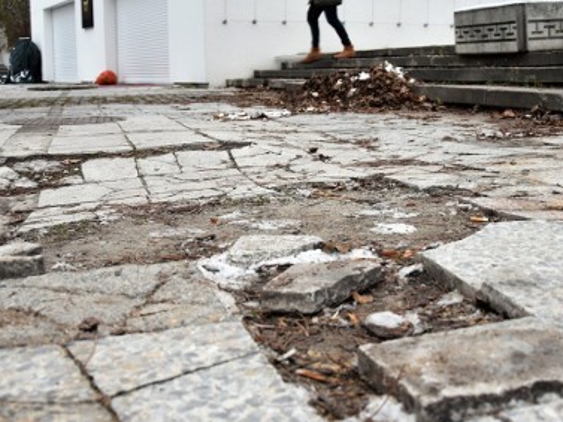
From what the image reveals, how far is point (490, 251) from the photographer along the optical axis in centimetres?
216

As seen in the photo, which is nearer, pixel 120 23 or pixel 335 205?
pixel 335 205

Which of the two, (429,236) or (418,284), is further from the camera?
(429,236)

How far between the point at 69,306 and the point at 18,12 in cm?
3026

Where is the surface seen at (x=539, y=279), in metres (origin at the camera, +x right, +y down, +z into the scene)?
(0.69, 0.18, 1.87)

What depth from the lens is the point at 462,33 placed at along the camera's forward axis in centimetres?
915

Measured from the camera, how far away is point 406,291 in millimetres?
2020

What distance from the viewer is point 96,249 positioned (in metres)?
2.63

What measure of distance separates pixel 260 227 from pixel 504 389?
1675mm

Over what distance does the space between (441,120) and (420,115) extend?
0.52 meters

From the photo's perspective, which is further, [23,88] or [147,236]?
[23,88]

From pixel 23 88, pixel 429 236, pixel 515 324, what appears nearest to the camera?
pixel 515 324

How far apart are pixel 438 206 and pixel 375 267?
1064mm

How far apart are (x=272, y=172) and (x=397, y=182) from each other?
0.81 meters

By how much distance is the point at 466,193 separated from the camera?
3256 mm

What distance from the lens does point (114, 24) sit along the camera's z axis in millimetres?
19122

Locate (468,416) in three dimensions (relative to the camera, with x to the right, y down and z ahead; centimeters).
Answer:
(33, 36, 126)

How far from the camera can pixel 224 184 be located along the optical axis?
12.4 ft

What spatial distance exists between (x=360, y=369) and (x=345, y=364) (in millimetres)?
70

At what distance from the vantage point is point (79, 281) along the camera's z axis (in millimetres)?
2144

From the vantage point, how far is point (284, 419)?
1284mm

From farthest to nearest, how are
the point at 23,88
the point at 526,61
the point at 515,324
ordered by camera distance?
1. the point at 23,88
2. the point at 526,61
3. the point at 515,324

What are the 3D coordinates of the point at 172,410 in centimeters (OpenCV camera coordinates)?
(-20, 37, 132)
